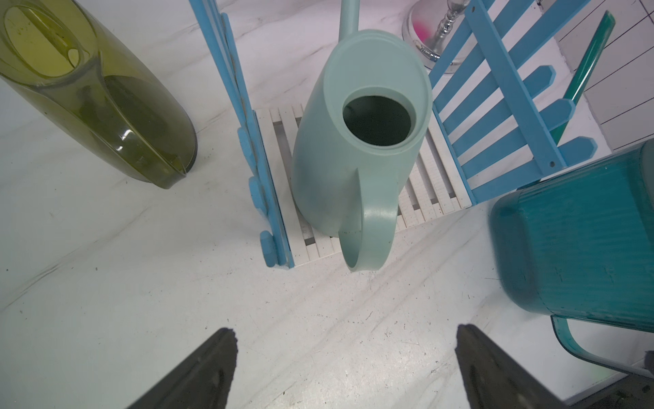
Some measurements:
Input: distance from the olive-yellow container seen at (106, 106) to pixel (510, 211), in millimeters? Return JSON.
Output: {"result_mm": 457}
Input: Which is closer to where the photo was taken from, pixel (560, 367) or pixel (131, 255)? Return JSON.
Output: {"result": "pixel (131, 255)"}
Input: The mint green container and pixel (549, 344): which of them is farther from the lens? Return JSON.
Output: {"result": "pixel (549, 344)"}
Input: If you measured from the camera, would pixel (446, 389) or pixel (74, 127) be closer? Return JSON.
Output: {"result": "pixel (74, 127)"}
